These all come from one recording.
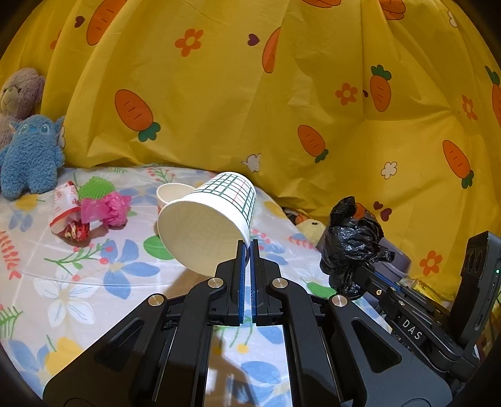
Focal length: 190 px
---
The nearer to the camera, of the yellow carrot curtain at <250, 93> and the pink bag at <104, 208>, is the pink bag.
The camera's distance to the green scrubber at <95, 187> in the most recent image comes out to 10.9 inches.
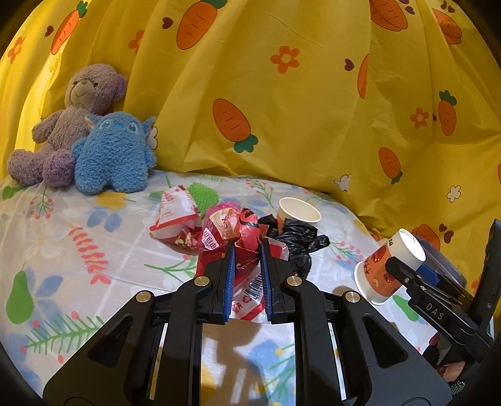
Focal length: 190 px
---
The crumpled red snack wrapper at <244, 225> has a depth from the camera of 4.4 inches.
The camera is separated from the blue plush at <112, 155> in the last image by 11.6 inches.
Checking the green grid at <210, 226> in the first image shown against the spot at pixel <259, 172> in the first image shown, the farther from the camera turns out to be the spot at pixel <259, 172> in the first image shown.
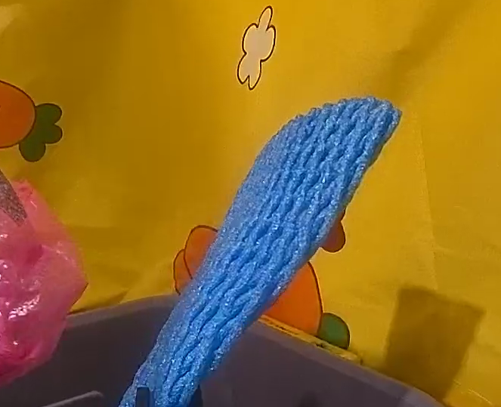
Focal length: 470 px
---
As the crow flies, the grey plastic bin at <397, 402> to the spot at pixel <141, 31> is 17.0 inches.
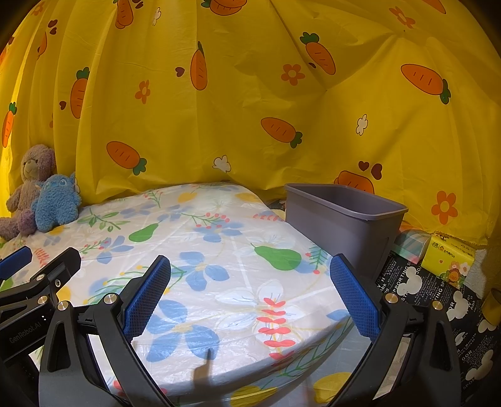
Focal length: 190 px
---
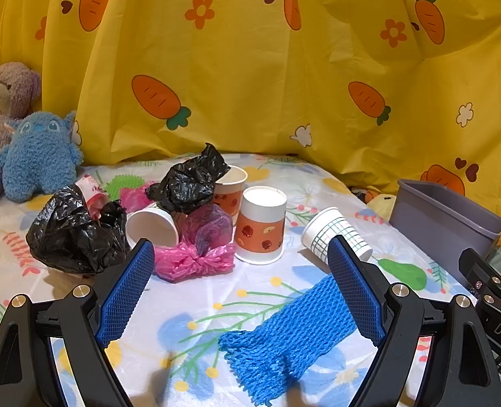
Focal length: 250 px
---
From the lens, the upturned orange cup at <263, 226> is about 11.3 inches away.
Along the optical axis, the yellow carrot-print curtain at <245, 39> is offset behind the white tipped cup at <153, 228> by 5.6 inches.
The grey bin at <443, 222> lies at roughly 11.9 inches from the camera.
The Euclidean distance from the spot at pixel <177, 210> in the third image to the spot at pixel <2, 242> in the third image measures 14.0 inches.
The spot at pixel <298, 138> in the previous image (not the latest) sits 27.0 inches from the camera.
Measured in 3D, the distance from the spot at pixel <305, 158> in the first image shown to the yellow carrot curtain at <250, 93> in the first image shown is 13.3 inches.
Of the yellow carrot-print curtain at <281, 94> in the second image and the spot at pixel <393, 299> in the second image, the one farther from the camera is the yellow carrot-print curtain at <281, 94> in the second image.
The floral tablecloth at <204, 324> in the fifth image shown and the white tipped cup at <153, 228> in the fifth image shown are 4.9 inches apart.
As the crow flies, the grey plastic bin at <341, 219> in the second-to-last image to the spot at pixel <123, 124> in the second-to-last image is 26.7 inches.
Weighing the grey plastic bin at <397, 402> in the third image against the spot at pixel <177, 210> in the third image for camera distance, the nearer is the grey plastic bin at <397, 402> in the third image.
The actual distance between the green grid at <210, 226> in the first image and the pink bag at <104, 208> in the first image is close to 8.4 inches.
